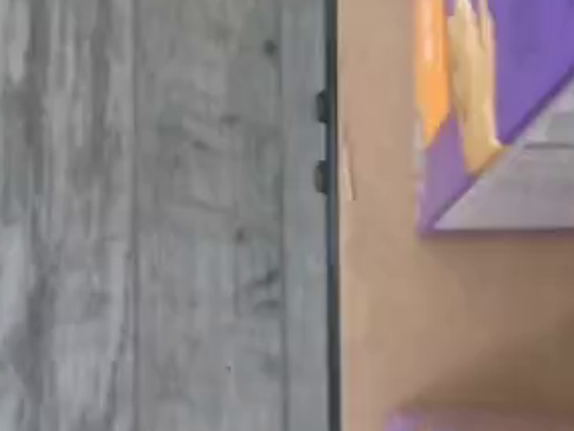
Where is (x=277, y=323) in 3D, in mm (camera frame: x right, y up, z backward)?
(-3, -35, -387)

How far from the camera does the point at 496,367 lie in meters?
0.318

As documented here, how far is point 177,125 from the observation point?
1.296 ft

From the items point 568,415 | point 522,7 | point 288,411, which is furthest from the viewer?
point 288,411

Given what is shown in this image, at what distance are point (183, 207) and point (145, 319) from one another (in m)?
0.038

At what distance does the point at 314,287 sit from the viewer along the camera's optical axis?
0.389 metres

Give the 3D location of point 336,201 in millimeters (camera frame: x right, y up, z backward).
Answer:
(13, 4, -328)

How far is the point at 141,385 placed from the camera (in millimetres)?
383

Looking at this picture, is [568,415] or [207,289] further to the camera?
[207,289]

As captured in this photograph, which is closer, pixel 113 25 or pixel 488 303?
pixel 488 303

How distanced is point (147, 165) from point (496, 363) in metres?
0.137

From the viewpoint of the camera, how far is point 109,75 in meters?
0.397

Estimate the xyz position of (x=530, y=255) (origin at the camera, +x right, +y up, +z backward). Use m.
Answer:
(0.066, -0.011, -0.322)

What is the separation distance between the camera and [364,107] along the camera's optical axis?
0.328 metres

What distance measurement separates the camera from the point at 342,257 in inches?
12.73

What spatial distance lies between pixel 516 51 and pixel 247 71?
23.1 cm

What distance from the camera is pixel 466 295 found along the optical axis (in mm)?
321

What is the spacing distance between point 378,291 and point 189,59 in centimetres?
11.9

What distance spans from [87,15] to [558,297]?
18.1 centimetres

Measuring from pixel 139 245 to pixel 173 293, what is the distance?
0.74 inches

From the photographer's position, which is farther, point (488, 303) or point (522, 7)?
point (488, 303)

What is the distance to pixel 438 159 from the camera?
0.264m

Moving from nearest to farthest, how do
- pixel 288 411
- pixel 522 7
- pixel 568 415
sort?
pixel 522 7
pixel 568 415
pixel 288 411
